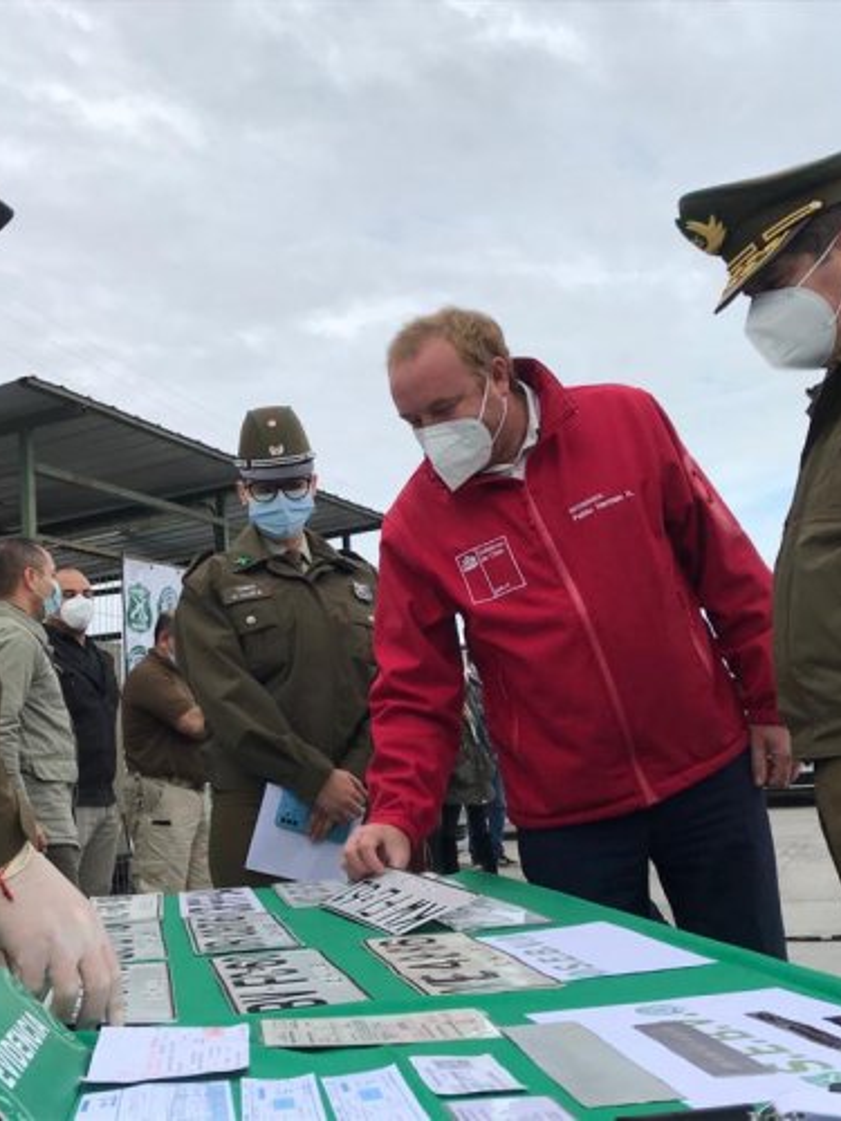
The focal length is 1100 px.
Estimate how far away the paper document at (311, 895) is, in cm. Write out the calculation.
Edges: (272, 888), (343, 887)
Physical span ≈ 14.3 cm
Span in the image = √((343 - 272)² + (888 - 887)²) = 71 px
Distance from the camera = focal length · physical span / span in the image = 1100 · 14.3 / 71 = 221.5 cm
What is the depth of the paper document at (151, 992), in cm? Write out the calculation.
Edges: (147, 962), (147, 1024)
Physical span ≈ 8.2 cm
Span in the image = 1024 - 962 = 62 px
Distance from the camera = focal length · physical span / span in the image = 1100 · 8.2 / 62 = 145.5 cm
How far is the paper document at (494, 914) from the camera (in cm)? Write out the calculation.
Edges: (443, 924), (540, 914)
Physical span ≈ 16.2 cm
Span in the image = √((540 - 443)² + (924 - 914)²) = 98 px
Distance from the camera = focal length · physical span / span in the image = 1100 · 16.2 / 98 = 181.8 cm
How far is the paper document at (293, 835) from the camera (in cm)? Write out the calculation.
Edges: (248, 848), (345, 873)
Physical span ≈ 26.7 cm
Span in the image = √((345 - 248)² + (873 - 848)²) = 100 px
Distance from the camera = focal length · physical span / span in the image = 1100 · 26.7 / 100 = 293.7 cm
